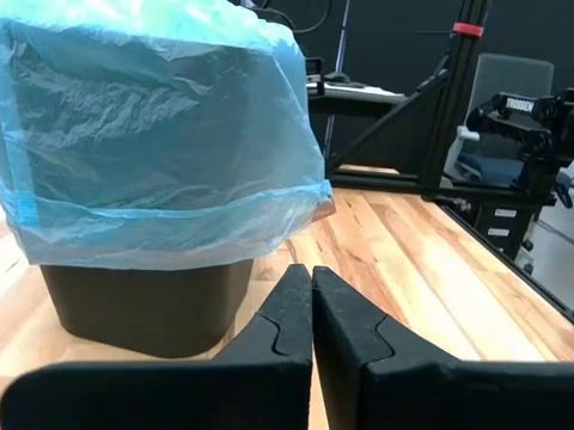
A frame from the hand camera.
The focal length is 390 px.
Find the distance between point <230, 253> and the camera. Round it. 25 centimeters
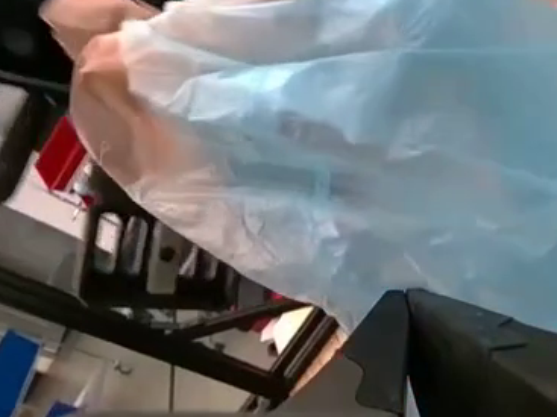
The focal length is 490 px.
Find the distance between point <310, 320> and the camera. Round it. 86 centimeters
